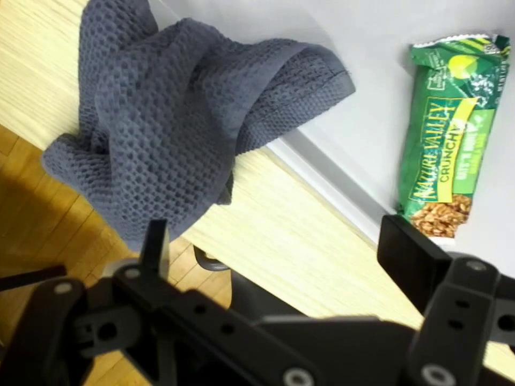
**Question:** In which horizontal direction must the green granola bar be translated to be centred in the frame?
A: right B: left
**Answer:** B

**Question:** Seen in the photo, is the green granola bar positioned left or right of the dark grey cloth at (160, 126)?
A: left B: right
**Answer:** B

